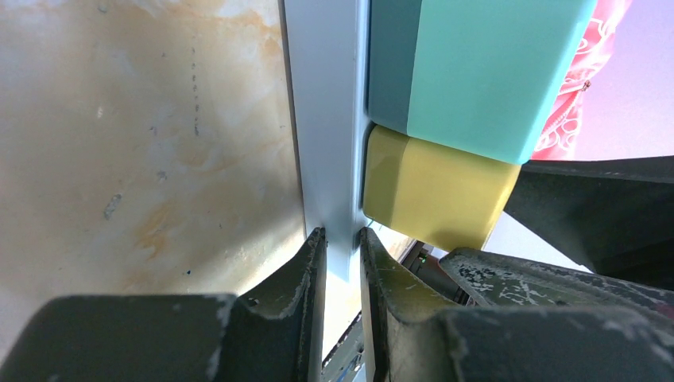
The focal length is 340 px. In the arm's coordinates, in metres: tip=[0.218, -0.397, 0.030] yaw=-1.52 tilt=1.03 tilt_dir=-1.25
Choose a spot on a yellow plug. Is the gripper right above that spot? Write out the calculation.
Yellow plug: pixel (432, 187)
Spot straight below the gripper: (342, 235)
Gap right in the image: about -0.004 m
Gap up in the image: about 0.042 m
Image right, in the arm's axes = (cos(yaw), sin(yaw)) = (cos(-1.52), sin(-1.52)) = (0.051, -0.999)
Image up, in the arm's axes = (-sin(yaw), cos(yaw)) = (0.999, 0.051)
Move = gap right * image right + gap up * image up = -0.004 * (0.051, -0.999) + 0.042 * (0.999, 0.051) = (0.042, 0.006) m
New position = tip + move = (0.218, -0.397) + (0.042, 0.006) = (0.260, -0.391) m
Length of the move = sqrt(0.042^2 + 0.006^2) = 0.042 m
Lined up (within 0.02 m)? 0.042 >= 0.02, so no
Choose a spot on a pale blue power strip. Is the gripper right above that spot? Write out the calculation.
Pale blue power strip: pixel (330, 119)
Spot straight below the gripper: (342, 235)
Gap right in the image: about -0.009 m
Gap up in the image: about 0.059 m
Image right, in the arm's axes = (cos(yaw), sin(yaw)) = (cos(-1.52), sin(-1.52)) = (0.051, -0.999)
Image up, in the arm's axes = (-sin(yaw), cos(yaw)) = (0.999, 0.051)
Move = gap right * image right + gap up * image up = -0.009 * (0.051, -0.999) + 0.059 * (0.999, 0.051) = (0.058, 0.012) m
New position = tip + move = (0.218, -0.397) + (0.058, 0.012) = (0.276, -0.385) m
Length of the move = sqrt(0.058^2 + 0.012^2) = 0.059 m
Lined up (within 0.02 m)? 0.059 >= 0.02, so no
